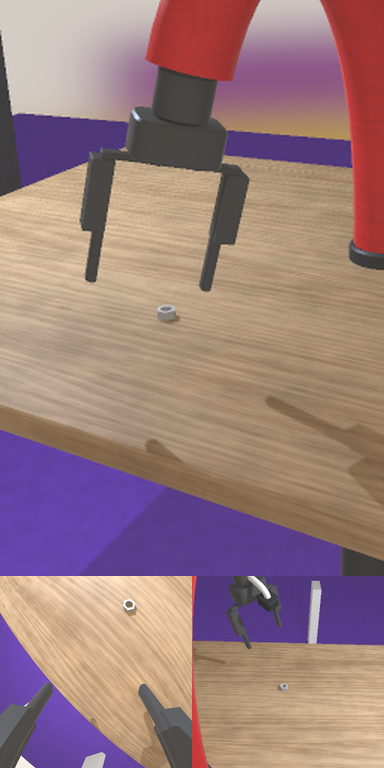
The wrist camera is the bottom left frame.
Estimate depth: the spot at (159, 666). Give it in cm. about 19.5 centimeters
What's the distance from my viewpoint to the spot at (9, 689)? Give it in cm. about 172.5 centimeters
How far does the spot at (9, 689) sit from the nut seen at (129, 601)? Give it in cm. about 229.0 centimeters
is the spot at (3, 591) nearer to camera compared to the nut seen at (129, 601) no
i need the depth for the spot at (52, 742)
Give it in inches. about 71.4 inches
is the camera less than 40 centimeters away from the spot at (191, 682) yes
